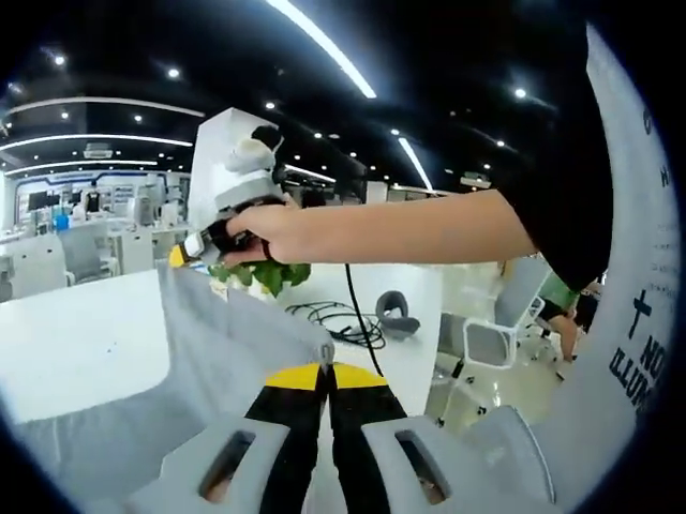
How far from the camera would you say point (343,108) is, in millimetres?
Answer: It's 3135 millimetres away.
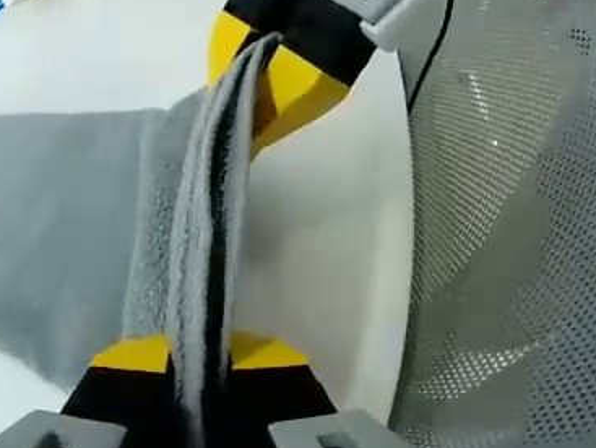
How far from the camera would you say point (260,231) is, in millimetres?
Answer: It's 200 millimetres away.
